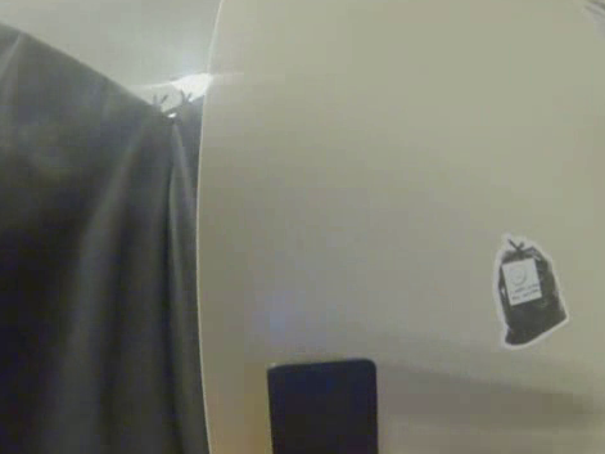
So which is further, the point at column 63, row 234 or the point at column 16, row 359?
[A] the point at column 63, row 234 [B] the point at column 16, row 359
Answer:
A
depth of the point at column 188, row 363
[A] 840 millimeters [B] 562 millimeters [C] 1880 millimeters [D] 1257 millimeters
Answer:
A
Tell me the distance from the viewpoint to the point at column 40, row 246.
[A] 731 millimeters [B] 1238 millimeters [C] 3549 millimeters [D] 2096 millimeters
Answer:
A
Depth check: which is nearer the camera, the point at column 159, row 52 or the point at column 36, row 418?
[A] the point at column 159, row 52 [B] the point at column 36, row 418
Answer:
B
I want to know how far the point at column 138, row 360 is from the camera.
[A] 815 millimeters [B] 1427 millimeters
Answer:
A
how far apart the point at column 159, row 52 and the point at column 138, row 360
[A] 3247 millimeters [B] 1583 millimeters [C] 6659 millimeters
Answer:
B
